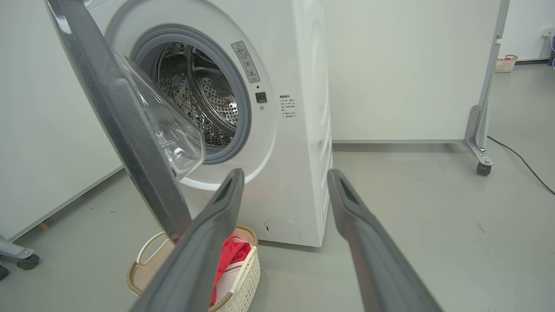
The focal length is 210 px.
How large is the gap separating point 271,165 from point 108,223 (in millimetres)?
845

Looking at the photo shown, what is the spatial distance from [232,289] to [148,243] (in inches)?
10.74

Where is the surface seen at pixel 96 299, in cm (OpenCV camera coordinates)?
(-50.1, 41.0, 57.1)

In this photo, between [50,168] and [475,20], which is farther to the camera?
[50,168]

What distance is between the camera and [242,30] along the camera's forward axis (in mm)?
355

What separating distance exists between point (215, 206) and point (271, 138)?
38.3 centimetres

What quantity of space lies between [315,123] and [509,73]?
244.7 centimetres

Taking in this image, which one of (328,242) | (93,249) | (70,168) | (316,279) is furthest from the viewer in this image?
(70,168)

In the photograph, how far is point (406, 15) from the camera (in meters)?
0.689

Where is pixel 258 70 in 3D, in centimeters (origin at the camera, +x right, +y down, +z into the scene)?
(-3.1, -15.4, 39.5)

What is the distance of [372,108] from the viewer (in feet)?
2.947

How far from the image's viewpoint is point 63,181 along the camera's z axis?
983mm

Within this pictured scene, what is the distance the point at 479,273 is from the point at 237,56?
0.716 metres

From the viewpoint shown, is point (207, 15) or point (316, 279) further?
point (316, 279)

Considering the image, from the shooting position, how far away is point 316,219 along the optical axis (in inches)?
20.59

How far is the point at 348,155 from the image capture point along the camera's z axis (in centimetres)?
103.0

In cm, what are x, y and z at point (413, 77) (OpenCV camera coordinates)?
(51.7, -28.6, 78.3)

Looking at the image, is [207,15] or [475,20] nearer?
[207,15]

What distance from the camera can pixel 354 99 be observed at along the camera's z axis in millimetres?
899

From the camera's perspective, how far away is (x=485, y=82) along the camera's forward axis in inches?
27.85

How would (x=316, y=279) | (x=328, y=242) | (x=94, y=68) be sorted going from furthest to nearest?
(x=328, y=242) > (x=316, y=279) > (x=94, y=68)

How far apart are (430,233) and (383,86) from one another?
55.1 centimetres

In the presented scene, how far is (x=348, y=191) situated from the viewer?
88 mm
